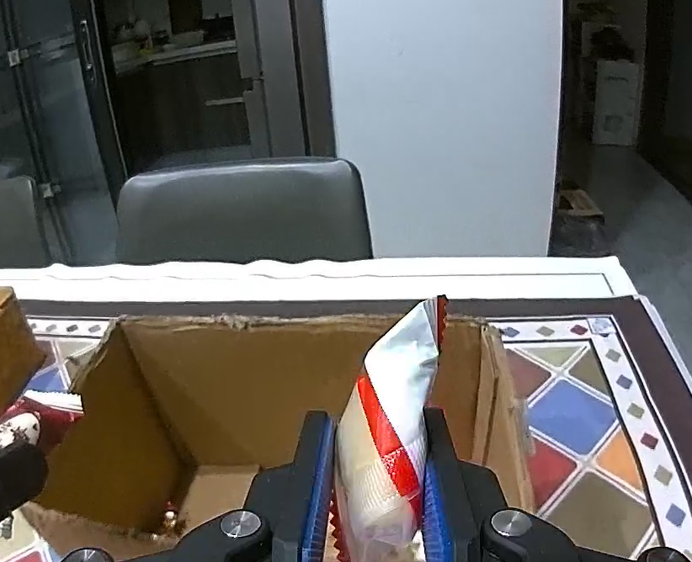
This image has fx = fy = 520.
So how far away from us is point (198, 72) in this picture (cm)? ~316 centimeters
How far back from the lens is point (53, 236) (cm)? ~174 centimeters
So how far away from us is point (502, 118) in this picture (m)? ~1.24 meters
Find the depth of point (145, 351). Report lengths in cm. ~32 centimeters
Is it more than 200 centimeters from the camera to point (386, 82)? nope
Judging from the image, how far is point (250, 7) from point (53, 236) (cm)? ~110 centimeters
